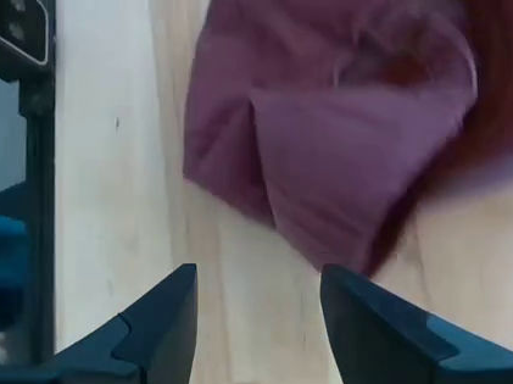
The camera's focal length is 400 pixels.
how far is the ribbed maroon fabric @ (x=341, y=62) in front of gripper along the direction its pointing
Answer:
11 centimeters
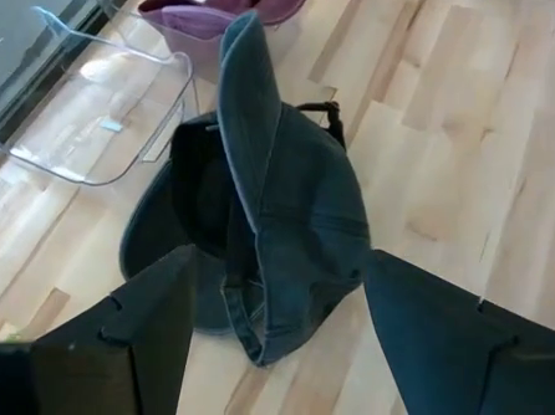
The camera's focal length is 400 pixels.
how far is the dark grey hat @ (x=258, y=186) in front of gripper along the direction its pointing
Answer:
18 centimeters
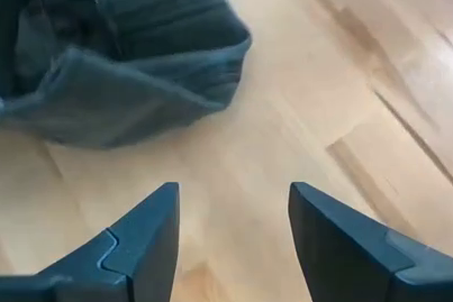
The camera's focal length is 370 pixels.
how far is the cloth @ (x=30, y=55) in front of gripper along the direction its pointing
Answer:
12 centimeters
